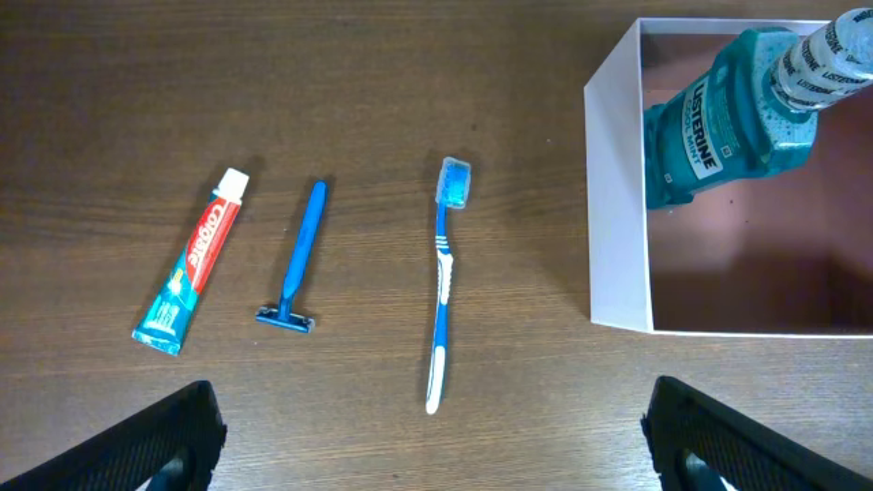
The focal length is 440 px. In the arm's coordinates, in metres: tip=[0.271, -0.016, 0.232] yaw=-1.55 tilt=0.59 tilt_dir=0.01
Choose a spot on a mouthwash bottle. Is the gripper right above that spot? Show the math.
Mouthwash bottle: at (731, 131)
Spot straight below the gripper: (434, 334)
Gap right in the picture: about 0.156 m
Gap up in the picture: about 0.113 m
Picture right, in the arm's axes = (cos(yaw), sin(yaw)) = (cos(-1.55), sin(-1.55)) = (0.021, -1.000)
Picture up, in the arm's axes = (-sin(yaw), cos(yaw)) = (1.000, 0.021)
Move = gap right * picture right + gap up * picture up = 0.156 * (0.021, -1.000) + 0.113 * (1.000, 0.021) = (0.116, -0.154) m
Target = tip + move = (0.271, -0.016) + (0.116, -0.154) = (0.387, -0.170) m
Distance to move = sqrt(0.116^2 + (-0.154)^2) = 0.193 m
Lined up (within 0.02 m)? 0.193 >= 0.02, so no
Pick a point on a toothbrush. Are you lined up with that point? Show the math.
Toothbrush: at (453, 188)
Spot straight below the gripper: (434, 334)
Gap right in the picture: about 0.013 m
Gap up in the picture: about 0.108 m
Picture right, in the arm's axes = (cos(yaw), sin(yaw)) = (cos(-1.55), sin(-1.55)) = (0.021, -1.000)
Picture up, in the arm's axes = (-sin(yaw), cos(yaw)) = (1.000, 0.021)
Move = gap right * picture right + gap up * picture up = 0.013 * (0.021, -1.000) + 0.108 * (1.000, 0.021) = (0.108, -0.011) m
Target = tip + move = (0.271, -0.016) + (0.108, -0.011) = (0.379, -0.027) m
Distance to move = sqrt(0.108^2 + (-0.011)^2) = 0.109 m
Lined up (within 0.02 m)? 0.109 >= 0.02, so no
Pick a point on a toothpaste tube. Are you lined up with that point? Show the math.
Toothpaste tube: at (161, 329)
Spot straight below the gripper: (434, 334)
Gap right in the picture: about -0.198 m
Gap up in the picture: about 0.002 m
Picture right, in the arm's axes = (cos(yaw), sin(yaw)) = (cos(-1.55), sin(-1.55)) = (0.021, -1.000)
Picture up, in the arm's axes = (-sin(yaw), cos(yaw)) = (1.000, 0.021)
Move = gap right * picture right + gap up * picture up = -0.198 * (0.021, -1.000) + 0.002 * (1.000, 0.021) = (-0.002, 0.198) m
Target = tip + move = (0.271, -0.016) + (-0.002, 0.198) = (0.269, 0.182) m
Distance to move = sqrt((-0.002)^2 + 0.198^2) = 0.198 m
Lined up (within 0.02 m)? 0.198 >= 0.02, so no
